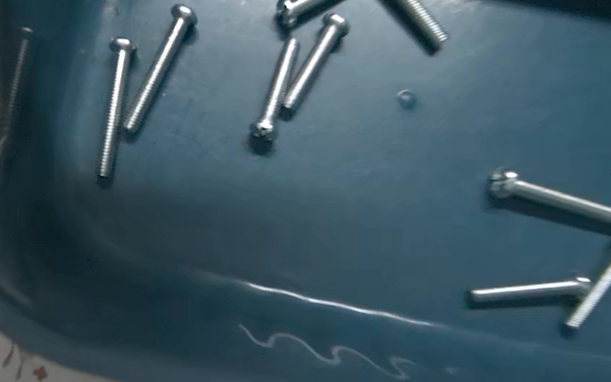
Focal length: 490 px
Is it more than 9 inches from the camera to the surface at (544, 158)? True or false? false
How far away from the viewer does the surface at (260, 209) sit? 6 inches
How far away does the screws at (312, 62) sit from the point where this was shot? 7 inches
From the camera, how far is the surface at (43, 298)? 4 inches
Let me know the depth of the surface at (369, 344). 6 inches
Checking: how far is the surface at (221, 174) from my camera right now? 6 inches
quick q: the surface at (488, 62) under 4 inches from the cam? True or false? false
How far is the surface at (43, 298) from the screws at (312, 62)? 4 inches
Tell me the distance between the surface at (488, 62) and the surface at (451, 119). 1 inch
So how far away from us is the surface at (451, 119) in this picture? 7 inches
